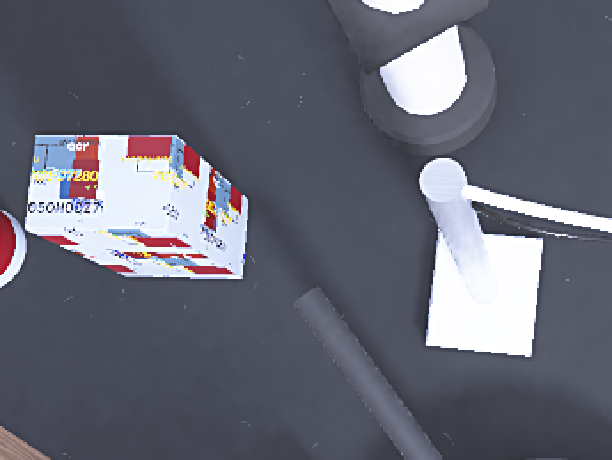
The camera is separated from the box at x=137, y=205 by sixty-four centimetres.
The depth of the spot at x=210, y=194 is seventy-one centimetres.
The spot at x=520, y=407 appears at a camera distance of seventy centimetres.
The 3D distance between the box at x=137, y=205 and the spot at x=600, y=98 comes to thirty-six centimetres.
The range from the camera to the spot at x=327, y=23 is eighty-one centimetres.
